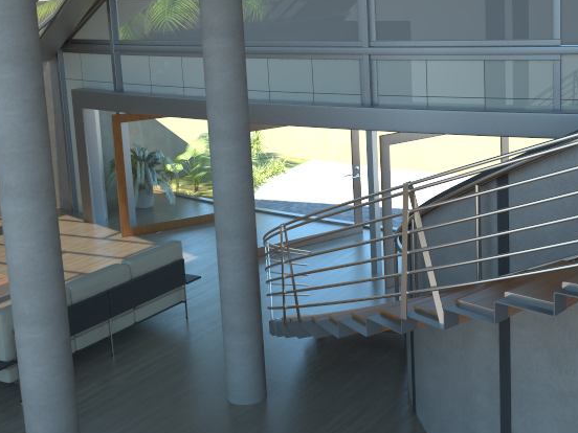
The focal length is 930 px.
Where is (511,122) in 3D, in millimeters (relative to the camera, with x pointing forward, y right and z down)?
(10691, 2595, -1091)

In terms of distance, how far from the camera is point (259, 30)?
12.7 m

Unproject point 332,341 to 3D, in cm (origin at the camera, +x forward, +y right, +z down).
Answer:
(1029, 48, 136)

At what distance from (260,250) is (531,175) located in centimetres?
772

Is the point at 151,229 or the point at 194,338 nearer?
the point at 194,338

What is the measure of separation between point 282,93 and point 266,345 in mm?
3954

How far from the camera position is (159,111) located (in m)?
14.0

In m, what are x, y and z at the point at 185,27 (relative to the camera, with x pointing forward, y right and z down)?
(13.63, -1.53, -2.80)

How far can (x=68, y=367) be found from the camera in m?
6.90

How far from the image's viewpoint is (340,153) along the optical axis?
13.9m

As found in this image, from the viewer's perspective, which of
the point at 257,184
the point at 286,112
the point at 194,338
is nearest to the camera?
the point at 194,338

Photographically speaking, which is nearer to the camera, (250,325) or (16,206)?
(16,206)

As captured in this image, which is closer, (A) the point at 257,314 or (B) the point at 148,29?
(A) the point at 257,314

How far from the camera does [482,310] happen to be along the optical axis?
504 centimetres

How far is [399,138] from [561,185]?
18.8 ft

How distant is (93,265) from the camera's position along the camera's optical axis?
13593 mm

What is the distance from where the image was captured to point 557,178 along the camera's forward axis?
5890mm

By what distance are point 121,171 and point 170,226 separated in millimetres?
1249

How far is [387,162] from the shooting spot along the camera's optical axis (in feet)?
37.7

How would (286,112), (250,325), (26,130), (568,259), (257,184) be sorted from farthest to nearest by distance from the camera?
(257,184) → (286,112) → (250,325) → (26,130) → (568,259)

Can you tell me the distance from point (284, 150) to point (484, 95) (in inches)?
134

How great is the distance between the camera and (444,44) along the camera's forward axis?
11.2m

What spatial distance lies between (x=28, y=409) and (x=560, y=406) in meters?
3.74
